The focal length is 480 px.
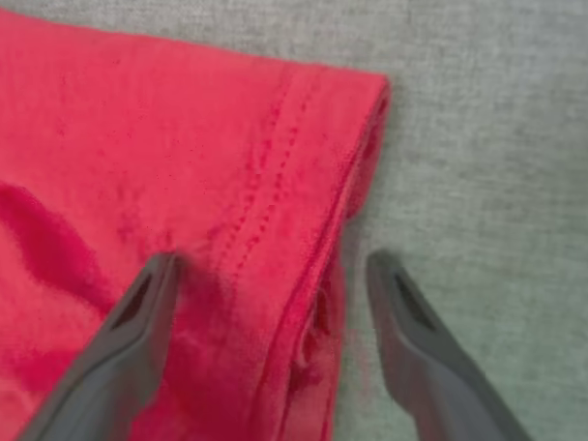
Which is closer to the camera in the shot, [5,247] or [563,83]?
[563,83]

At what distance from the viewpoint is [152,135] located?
116 millimetres

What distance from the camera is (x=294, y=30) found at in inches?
4.38

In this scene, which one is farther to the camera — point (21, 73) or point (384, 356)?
point (21, 73)

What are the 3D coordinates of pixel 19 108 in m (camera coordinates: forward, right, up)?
(0.125, -0.074, 0.030)

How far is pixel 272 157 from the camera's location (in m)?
0.11

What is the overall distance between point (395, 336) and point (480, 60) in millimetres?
60

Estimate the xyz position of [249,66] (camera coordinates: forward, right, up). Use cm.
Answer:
(11.0, -1.0, 3.5)

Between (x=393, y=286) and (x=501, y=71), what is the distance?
0.05 metres

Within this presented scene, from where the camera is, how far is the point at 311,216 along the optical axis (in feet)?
0.34

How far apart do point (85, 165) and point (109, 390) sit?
0.07 meters

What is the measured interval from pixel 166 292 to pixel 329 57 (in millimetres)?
63

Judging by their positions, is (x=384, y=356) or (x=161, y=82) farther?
(x=161, y=82)

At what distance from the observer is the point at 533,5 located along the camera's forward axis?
10.0cm

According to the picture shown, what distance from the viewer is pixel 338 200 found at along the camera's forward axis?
102mm

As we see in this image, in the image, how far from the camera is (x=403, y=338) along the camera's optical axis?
8.2 centimetres

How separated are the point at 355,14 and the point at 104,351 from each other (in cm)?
8.7

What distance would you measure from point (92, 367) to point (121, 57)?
0.08 metres

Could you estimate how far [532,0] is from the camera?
0.10 m

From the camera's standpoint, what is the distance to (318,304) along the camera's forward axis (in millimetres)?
109

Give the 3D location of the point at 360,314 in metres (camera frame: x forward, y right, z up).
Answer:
(0.113, 0.016, -0.022)
